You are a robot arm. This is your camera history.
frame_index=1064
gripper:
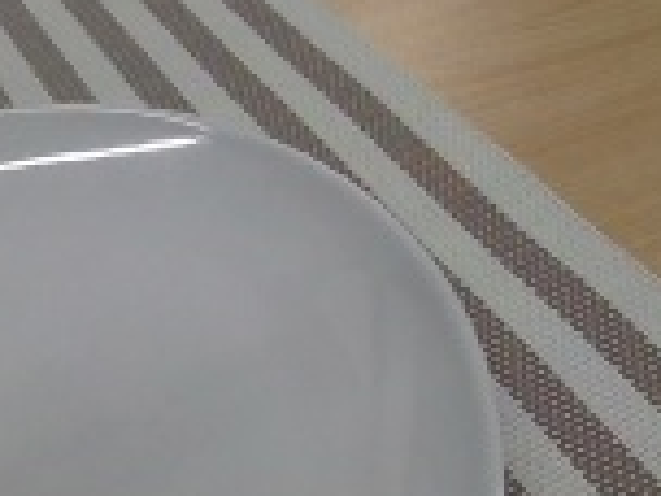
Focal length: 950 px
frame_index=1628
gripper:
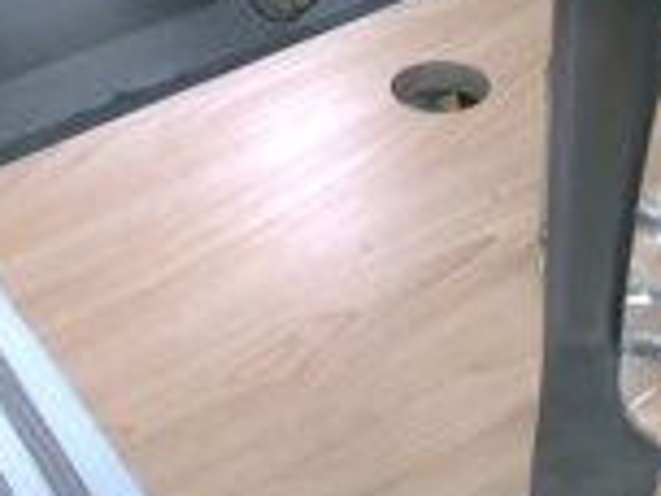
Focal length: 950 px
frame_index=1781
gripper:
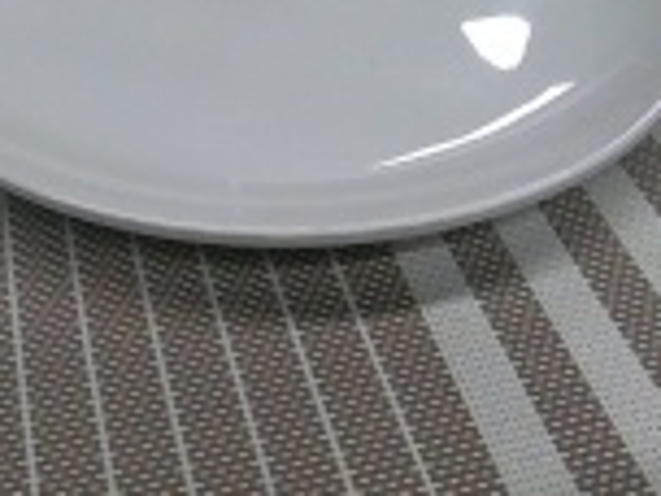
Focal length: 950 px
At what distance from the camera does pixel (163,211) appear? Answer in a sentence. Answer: It's 172mm away.
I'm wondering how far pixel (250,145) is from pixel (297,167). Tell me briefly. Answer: Straight line: 13mm.
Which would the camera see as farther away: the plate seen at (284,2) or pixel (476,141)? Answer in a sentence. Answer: The farther one is the plate seen at (284,2).
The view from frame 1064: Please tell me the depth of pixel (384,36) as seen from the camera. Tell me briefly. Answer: 299mm, roughly.
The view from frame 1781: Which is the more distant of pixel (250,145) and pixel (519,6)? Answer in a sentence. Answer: It's pixel (519,6).
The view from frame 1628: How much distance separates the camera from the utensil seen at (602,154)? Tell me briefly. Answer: Around 124mm.
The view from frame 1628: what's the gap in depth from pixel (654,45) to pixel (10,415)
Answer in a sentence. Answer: It's 221mm deeper.
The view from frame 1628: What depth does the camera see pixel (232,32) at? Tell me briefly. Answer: 1772mm from the camera.
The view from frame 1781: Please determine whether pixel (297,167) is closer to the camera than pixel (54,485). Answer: no
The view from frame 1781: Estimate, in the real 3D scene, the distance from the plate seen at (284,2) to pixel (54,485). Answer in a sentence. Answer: That's roughly 143mm.
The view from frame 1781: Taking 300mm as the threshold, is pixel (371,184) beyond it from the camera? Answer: no
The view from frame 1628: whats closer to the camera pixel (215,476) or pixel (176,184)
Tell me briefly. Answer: Should be pixel (215,476).
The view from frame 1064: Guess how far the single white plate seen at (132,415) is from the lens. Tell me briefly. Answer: Looks like 190mm.
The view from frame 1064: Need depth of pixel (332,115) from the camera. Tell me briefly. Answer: Looks like 270mm.
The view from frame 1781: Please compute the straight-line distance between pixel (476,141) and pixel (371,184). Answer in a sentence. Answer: I get 29mm.
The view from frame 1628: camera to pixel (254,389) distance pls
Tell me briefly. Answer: Roughly 343mm from the viewpoint.
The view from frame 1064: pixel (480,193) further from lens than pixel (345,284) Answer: yes
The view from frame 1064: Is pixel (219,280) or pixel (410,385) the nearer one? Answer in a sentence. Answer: That's pixel (410,385).
